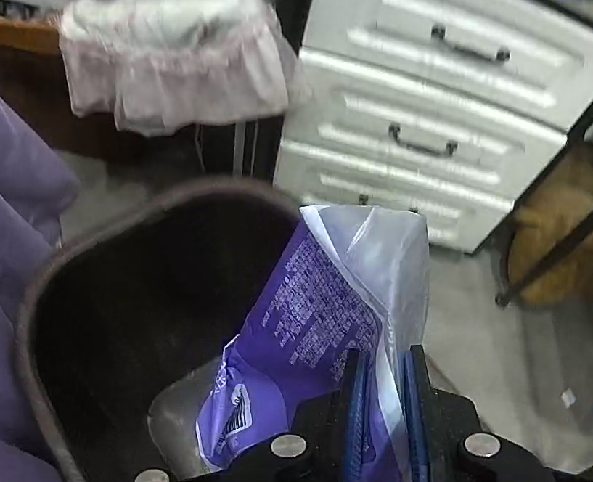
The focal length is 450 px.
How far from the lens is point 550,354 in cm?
84.5

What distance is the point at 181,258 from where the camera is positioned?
323mm

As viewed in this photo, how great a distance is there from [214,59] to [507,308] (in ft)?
2.542

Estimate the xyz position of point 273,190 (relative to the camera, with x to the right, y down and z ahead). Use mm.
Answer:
(-16, -33, 295)

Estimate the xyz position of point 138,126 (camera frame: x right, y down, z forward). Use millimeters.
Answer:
(-264, -184, 685)

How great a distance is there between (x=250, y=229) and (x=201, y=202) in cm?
4.3

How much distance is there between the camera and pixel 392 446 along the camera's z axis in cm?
10.7

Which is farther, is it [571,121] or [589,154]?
[589,154]

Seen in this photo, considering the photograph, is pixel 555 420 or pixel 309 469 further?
pixel 555 420

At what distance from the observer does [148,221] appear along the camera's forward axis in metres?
0.278

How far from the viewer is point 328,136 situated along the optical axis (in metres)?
0.696

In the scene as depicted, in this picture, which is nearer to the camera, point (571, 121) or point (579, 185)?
point (571, 121)

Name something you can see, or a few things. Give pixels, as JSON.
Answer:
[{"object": "crinkled purple plastic wrapper", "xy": [305, 319]}]

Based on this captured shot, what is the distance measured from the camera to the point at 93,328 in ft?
1.005

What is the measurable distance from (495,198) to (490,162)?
0.093 metres

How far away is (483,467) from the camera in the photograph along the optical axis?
2.57 inches

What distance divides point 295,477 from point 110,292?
26.2cm

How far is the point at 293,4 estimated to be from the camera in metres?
0.551
